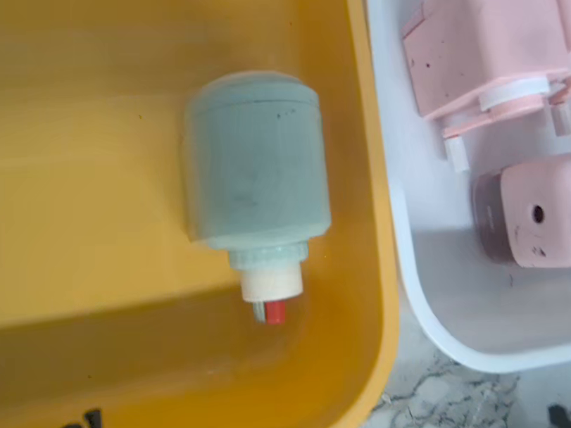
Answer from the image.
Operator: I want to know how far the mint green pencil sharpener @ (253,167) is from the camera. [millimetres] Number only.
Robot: 176
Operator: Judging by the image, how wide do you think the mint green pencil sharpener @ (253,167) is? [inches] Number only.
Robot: 2.3
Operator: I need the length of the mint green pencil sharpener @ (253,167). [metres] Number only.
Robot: 0.095
